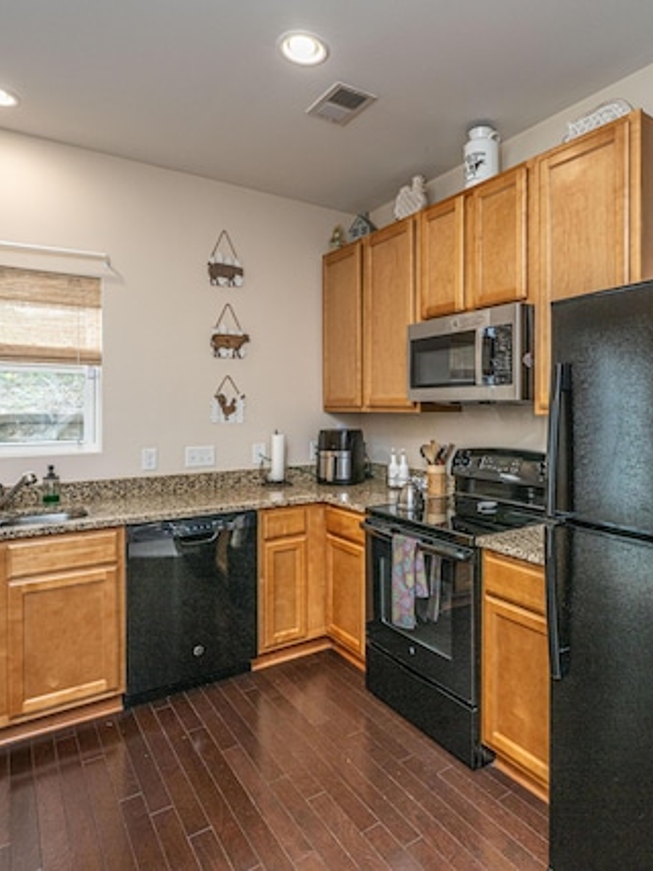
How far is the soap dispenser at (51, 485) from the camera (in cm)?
282.6
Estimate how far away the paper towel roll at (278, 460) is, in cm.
346.5
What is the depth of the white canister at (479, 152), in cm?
262.1
